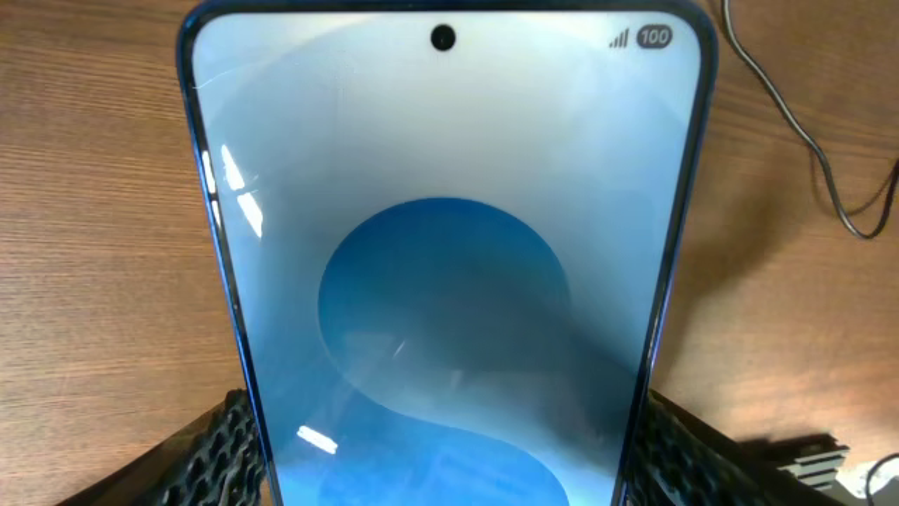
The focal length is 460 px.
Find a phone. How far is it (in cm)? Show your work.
Pixel: (447, 142)
Endpoints: (218, 253), (674, 253)
Size in pixels = 674 - 218 = 456 px
Actual size ≈ 7.6 cm
Depth = focal length * actual size / size in pixels = 460 * 7.6 / 456 = 7.7 cm
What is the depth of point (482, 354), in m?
0.084
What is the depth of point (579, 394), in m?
0.086
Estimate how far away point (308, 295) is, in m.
0.080
